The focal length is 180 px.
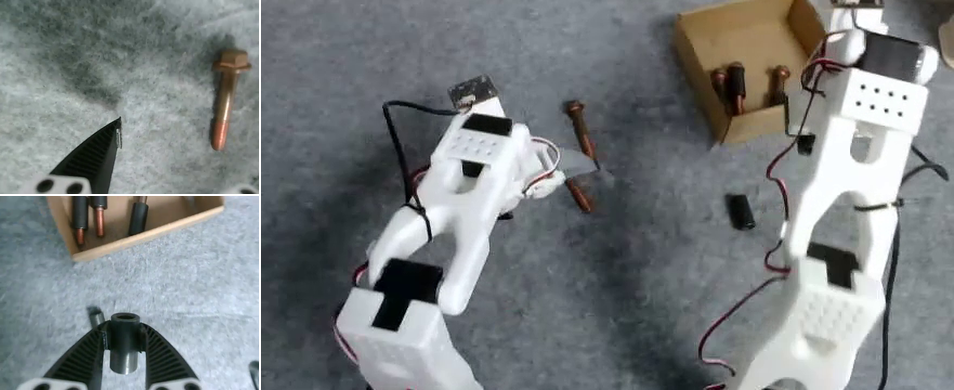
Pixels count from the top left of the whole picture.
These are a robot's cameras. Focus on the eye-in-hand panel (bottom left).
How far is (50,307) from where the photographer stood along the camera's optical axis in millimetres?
232

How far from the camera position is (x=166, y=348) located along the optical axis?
0.325 ft

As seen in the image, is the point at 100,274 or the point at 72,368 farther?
the point at 100,274

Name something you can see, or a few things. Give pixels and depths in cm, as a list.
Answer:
- black sleeve [124, 347]: 11.3 cm

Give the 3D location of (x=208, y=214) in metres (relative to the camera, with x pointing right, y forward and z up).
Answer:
(0.070, 0.173, 0.075)

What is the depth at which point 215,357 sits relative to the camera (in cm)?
25.2

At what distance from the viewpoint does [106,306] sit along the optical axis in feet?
0.774

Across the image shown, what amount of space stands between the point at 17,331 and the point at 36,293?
0.056m

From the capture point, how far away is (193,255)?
23.1cm

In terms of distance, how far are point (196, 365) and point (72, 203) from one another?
25.6cm

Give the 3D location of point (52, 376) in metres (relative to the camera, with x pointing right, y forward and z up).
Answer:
(-0.034, 0.077, -0.035)

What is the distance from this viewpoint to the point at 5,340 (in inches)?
9.25

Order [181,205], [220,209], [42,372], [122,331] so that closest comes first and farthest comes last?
[122,331], [220,209], [181,205], [42,372]

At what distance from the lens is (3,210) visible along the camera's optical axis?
0.706 ft

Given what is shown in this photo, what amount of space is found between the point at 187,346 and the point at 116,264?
14.4 cm

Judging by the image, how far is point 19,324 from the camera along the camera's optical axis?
23.3cm

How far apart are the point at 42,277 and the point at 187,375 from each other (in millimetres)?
209

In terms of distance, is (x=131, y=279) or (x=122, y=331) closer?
(x=122, y=331)
